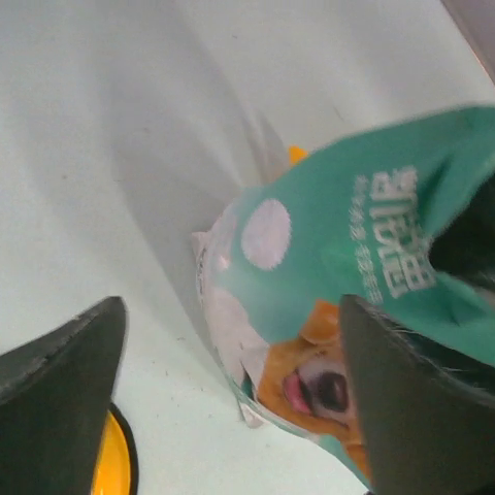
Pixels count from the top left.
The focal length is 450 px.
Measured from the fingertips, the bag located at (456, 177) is 89 millimeters away.
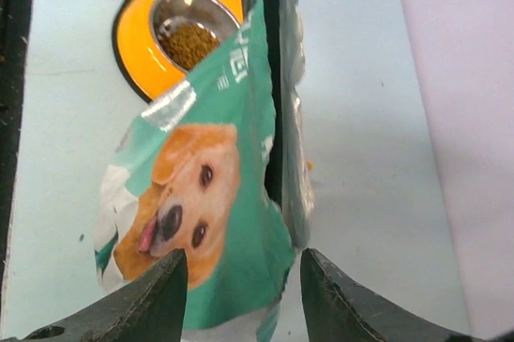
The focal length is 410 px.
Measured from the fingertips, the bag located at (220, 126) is 97 millimeters away.
